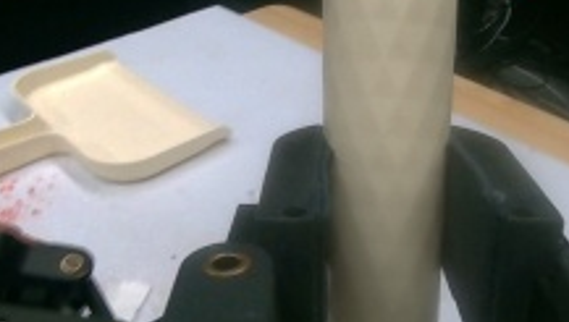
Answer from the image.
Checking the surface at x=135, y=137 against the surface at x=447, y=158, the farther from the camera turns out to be the surface at x=135, y=137.
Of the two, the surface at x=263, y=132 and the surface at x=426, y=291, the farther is the surface at x=263, y=132.
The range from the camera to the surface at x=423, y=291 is 9.8 cm.
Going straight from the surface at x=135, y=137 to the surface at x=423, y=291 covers 37.5 cm.
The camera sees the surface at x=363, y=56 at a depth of 9.0 cm.
